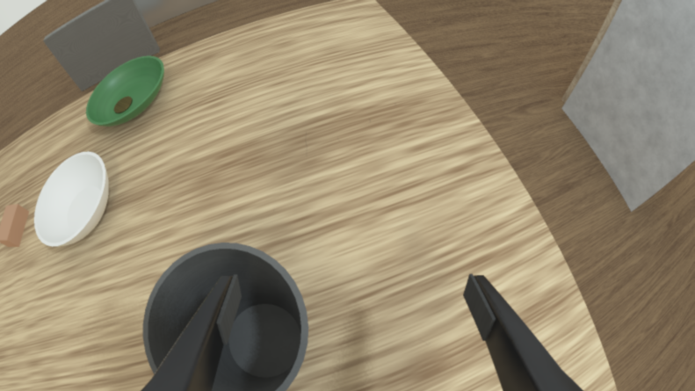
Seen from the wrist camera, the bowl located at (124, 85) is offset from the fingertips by 0.26 meters to the left.
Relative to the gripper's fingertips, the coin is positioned 0.24 meters to the left, 0.04 meters up and 0.24 meters forward.
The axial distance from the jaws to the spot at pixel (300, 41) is 0.30 meters.
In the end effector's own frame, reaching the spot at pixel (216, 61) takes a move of 0.14 meters to the left, 0.07 meters up and 0.29 meters forward.
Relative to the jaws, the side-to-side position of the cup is 0.06 meters to the left.
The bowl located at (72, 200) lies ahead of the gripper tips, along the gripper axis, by 0.15 meters.
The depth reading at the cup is 0.21 meters.
